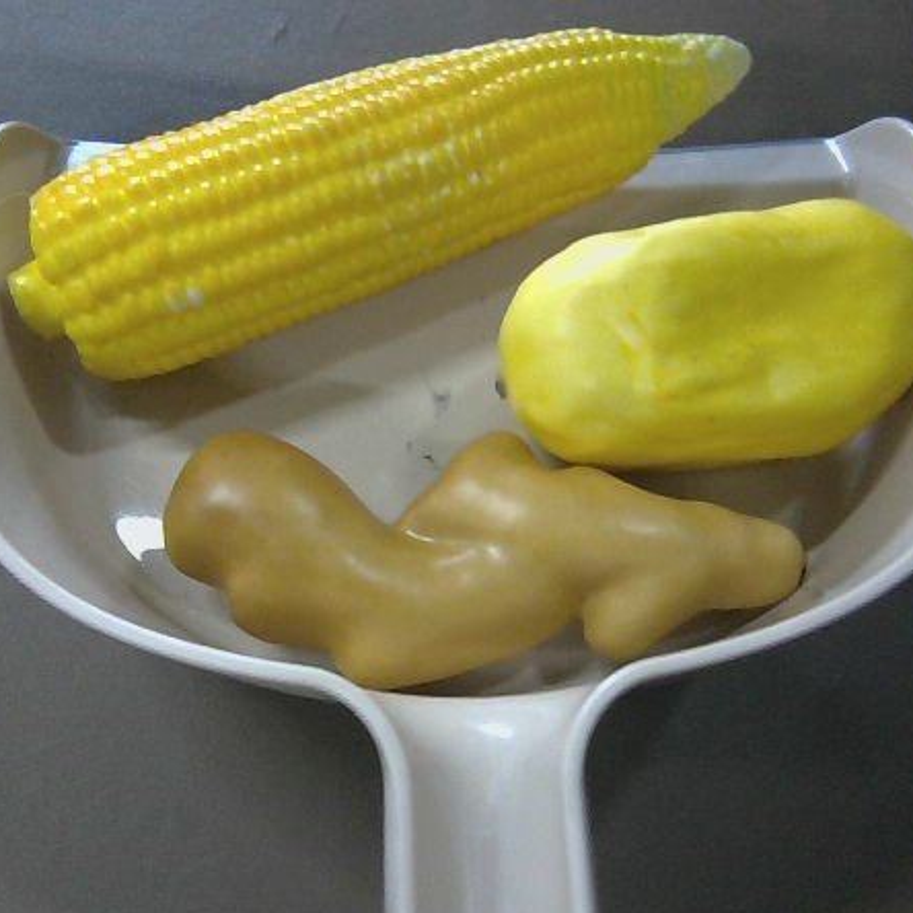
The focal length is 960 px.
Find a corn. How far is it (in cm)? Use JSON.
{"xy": [233, 227], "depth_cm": 20.2}
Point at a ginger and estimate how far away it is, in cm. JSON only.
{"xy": [515, 550], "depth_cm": 18.4}
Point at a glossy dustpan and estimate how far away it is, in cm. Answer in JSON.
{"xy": [62, 461], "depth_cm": 20.9}
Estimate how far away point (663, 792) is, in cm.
23.6
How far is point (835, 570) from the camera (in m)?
0.193
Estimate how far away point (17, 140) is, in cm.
24.3
